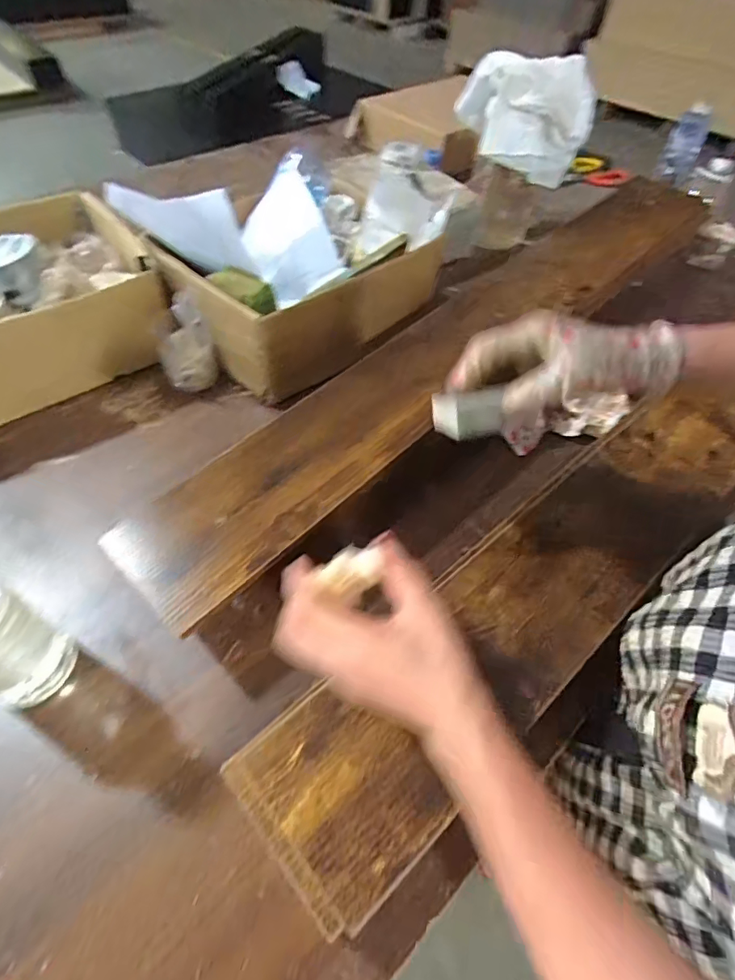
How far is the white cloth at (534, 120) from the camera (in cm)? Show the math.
Edges: (453, 109), (595, 109)
Actual size: about 22.4 cm
Apparent size = 595 - 453 = 142 px
Focal length: about 490 px
Depth = focal length * actual size / apparent size = 490 * 22.4 / 142 = 77.3 cm
